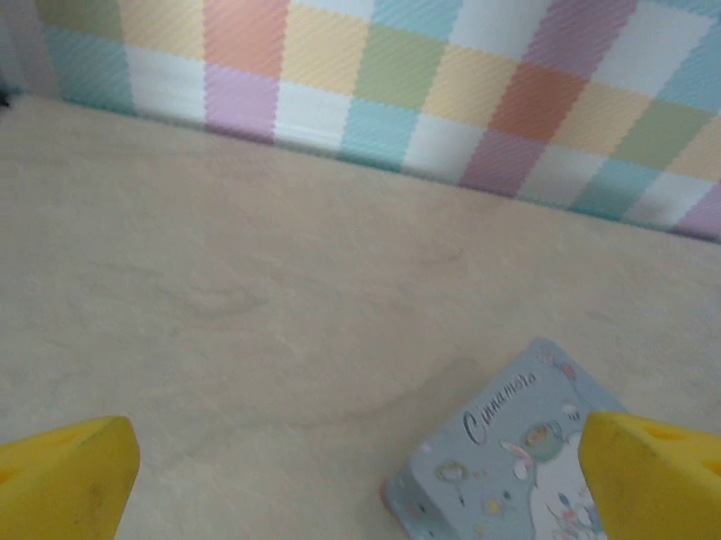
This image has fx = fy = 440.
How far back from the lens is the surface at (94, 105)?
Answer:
0.544 meters
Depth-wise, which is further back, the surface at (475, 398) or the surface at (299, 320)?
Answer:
the surface at (299, 320)
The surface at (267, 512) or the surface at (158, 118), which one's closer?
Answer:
the surface at (267, 512)
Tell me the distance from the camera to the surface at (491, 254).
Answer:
0.530 meters
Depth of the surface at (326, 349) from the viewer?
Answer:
0.397 meters
